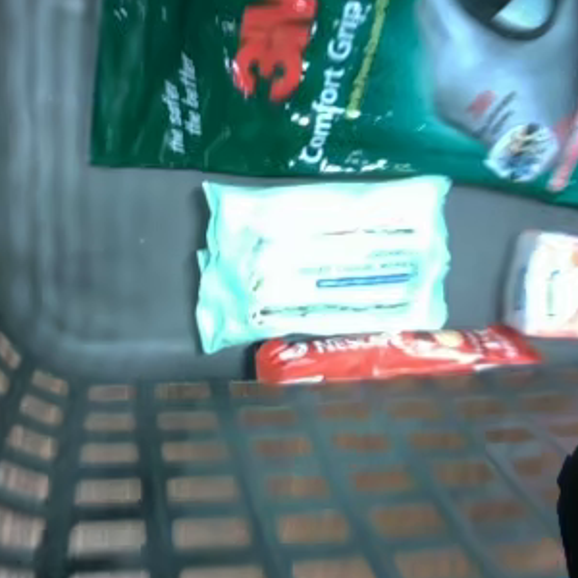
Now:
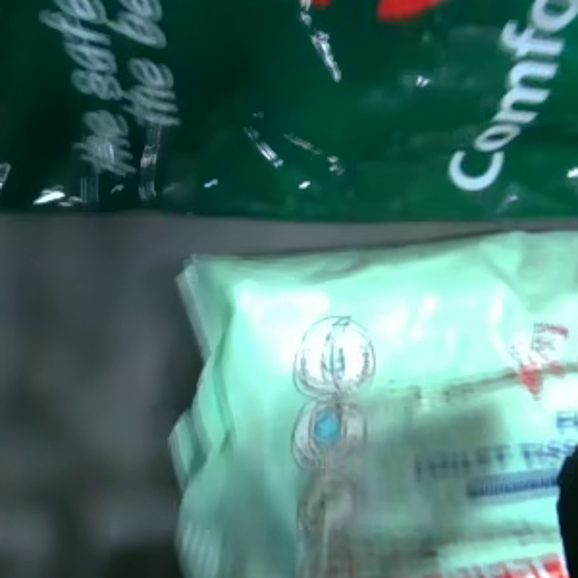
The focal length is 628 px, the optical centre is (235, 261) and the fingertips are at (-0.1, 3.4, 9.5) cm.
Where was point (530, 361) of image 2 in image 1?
[337, 229]
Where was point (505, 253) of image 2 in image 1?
[327, 187]
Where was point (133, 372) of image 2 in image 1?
[178, 238]
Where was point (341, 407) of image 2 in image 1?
[263, 243]
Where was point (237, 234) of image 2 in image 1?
[223, 178]
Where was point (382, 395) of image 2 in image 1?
[281, 238]
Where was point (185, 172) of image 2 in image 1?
[203, 153]
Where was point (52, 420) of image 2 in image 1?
[144, 259]
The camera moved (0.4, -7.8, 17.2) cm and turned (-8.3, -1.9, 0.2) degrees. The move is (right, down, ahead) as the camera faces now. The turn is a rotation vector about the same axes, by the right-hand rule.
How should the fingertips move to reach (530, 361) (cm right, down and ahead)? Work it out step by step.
Same point in image 1: (337, 229)
Lens distortion: small
With the camera's turn undone = (337, 229) rotated by (8.3, 1.9, -0.2) degrees = (360, 136)
Disparity in y = 136 − 361 = -225 px
Pixels from centre = 136 − 261 = -125 px
Depth = (focal length × move down − pixels from centre × move ahead) / disparity = (628 × (-7.8) − (-125) × 17.2) / (-225) = (-4898.4 − (-2150)) / (-225) = -2748.4 / (-225) = 12.2 cm
Right of the camera = (x − centre x) × depth / focal length = (530 − 235) × 12.2 / 628 = 5.7 cm
Down from the camera = (y − centre y) × depth / focal length = (361 − 261) × 12.2 / 628 = 1.9 cm
Offset = (right, down, depth) − fingertips = (5.7, 1.9, 12.2) − (-0.1, 3.4, 9.5) = (5.8, -1.5, 2.7) cm
If I closed now, would that point be between the fingertips? no
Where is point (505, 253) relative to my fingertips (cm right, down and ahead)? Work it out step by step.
Same point in image 1: (327, 187)
Lens distortion: small
With the camera's turn undone = (327, 187) rotated by (8.3, 1.9, -0.2) degrees = (351, 91)
Disparity in y = 91 − 253 = -162 px
Pixels from centre = 91 − 261 = -170 px
Depth = (focal length × move down − pixels from centre × move ahead) / disparity = (628 × (-7.8) − (-170) × 17.2) / (-162) = (-4898.4 − (-2924)) / (-162) = -1974.4 / (-162) = 12.2 cm
Right of the camera = (x − centre x) × depth / focal length = (505 − 235) × 12.2 / 628 = 5.2 cm
Down from the camera = (y − centre y) × depth / focal length = (253 − 261) × 12.2 / 628 = -0.2 cm
Offset = (right, down, depth) − fingertips = (5.2, -0.2, 12.2) − (-0.1, 3.4, 9.5) = (5.3, -3.6, 2.7) cm
If I closed now, would that point be between the fingertips? no
